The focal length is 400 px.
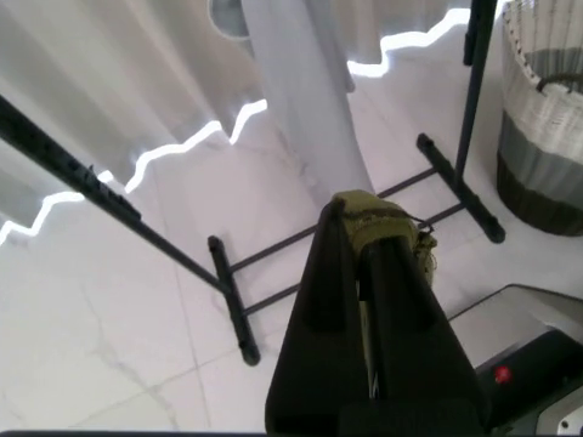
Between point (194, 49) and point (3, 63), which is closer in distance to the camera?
point (3, 63)

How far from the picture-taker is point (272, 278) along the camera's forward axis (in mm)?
1124

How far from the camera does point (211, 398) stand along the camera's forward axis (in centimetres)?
101.0

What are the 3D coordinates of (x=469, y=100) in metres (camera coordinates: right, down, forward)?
(0.374, -0.248, 0.805)

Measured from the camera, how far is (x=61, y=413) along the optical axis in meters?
1.104

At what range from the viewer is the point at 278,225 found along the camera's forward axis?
120.6 centimetres

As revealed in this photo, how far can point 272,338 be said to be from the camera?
3.418ft

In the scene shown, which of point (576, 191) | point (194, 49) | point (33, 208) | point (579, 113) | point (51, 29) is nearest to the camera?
point (579, 113)

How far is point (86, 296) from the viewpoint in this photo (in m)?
1.267

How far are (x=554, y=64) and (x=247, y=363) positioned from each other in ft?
3.432

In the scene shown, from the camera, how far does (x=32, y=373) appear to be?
1.189m

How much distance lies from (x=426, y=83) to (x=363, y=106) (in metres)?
0.231

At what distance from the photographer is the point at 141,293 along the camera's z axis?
4.008 feet

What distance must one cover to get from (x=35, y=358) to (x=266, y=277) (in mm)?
730

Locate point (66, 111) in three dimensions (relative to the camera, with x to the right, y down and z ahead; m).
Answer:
(-0.665, -0.319, 1.214)

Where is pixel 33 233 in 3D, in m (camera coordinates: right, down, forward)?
(-0.908, 0.054, 1.453)

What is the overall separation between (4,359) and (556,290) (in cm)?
155.6

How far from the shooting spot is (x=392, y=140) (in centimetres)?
125.1

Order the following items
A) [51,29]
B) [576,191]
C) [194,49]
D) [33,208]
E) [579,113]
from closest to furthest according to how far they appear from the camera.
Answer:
[579,113] < [576,191] < [51,29] < [194,49] < [33,208]

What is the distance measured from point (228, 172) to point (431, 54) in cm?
83.6

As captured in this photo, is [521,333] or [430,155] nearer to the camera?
[521,333]

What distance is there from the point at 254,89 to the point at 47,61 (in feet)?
1.992

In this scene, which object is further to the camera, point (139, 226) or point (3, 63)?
point (3, 63)
